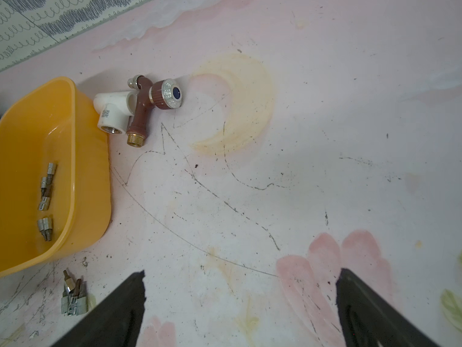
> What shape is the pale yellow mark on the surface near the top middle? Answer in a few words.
A crescent moon shape.
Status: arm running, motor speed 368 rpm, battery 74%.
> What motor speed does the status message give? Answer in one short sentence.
The motor speed is 368 rpm.
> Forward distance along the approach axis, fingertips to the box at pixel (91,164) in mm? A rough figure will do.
181 millimeters
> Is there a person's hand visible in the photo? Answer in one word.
No
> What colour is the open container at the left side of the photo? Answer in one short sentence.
The container is yellow-orange.
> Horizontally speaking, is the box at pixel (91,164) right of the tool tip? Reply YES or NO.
NO
